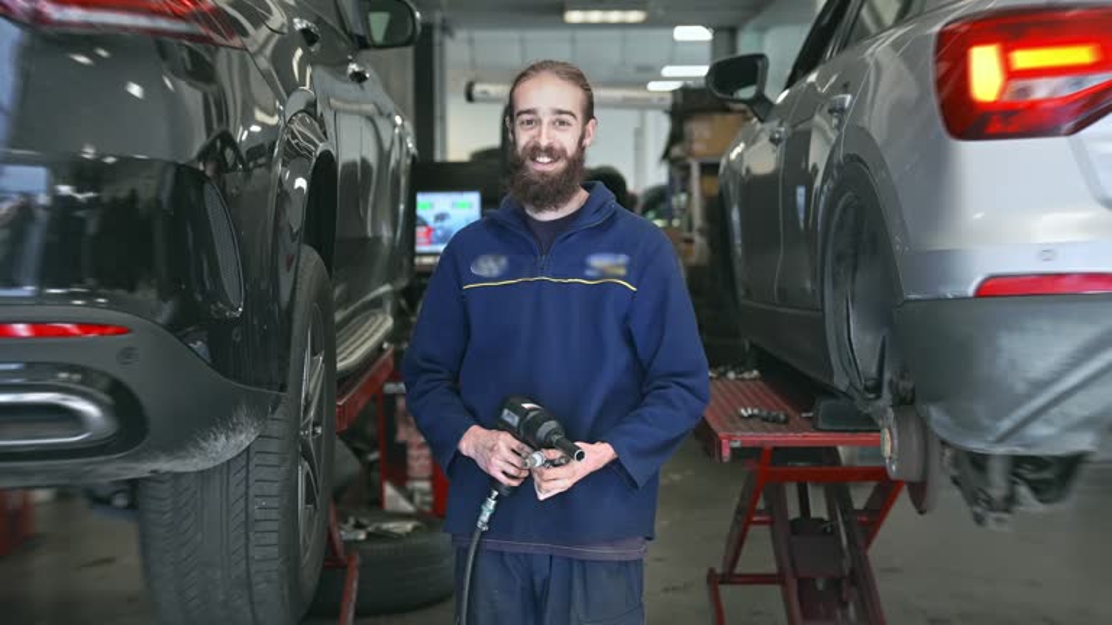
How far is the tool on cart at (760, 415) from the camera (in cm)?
282.8
